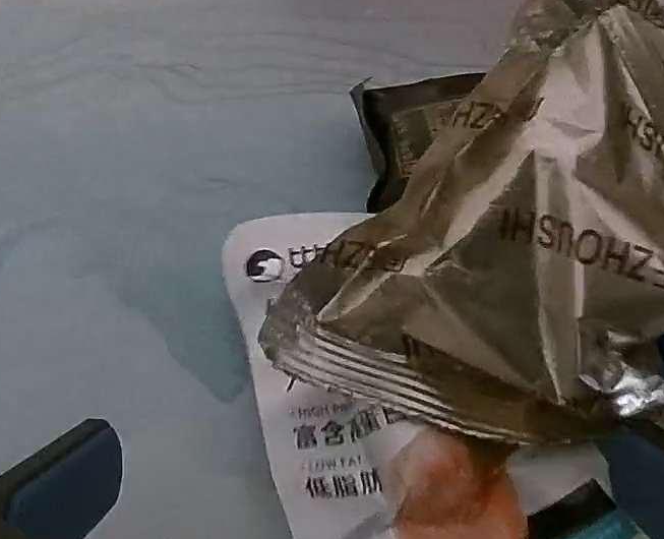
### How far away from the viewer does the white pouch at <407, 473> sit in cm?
15.1 cm.

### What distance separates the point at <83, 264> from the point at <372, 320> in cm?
9.7 cm.

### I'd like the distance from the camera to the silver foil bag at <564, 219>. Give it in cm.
13.3 cm.

